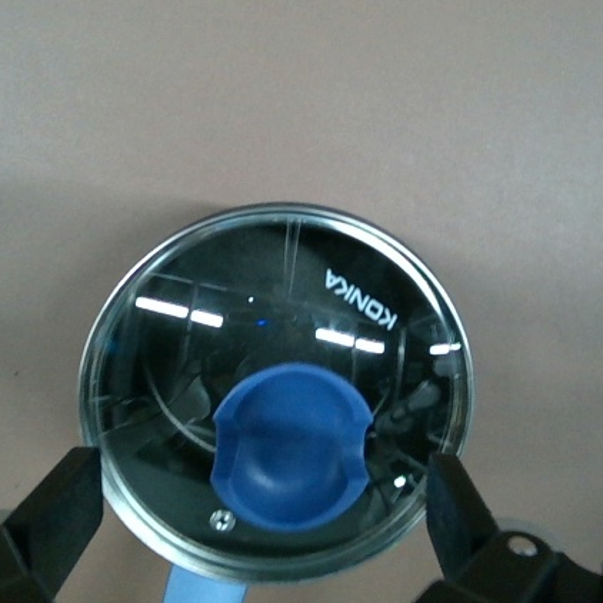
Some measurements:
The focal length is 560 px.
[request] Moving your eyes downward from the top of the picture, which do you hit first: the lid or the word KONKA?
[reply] the word KONKA
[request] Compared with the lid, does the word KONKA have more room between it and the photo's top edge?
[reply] no
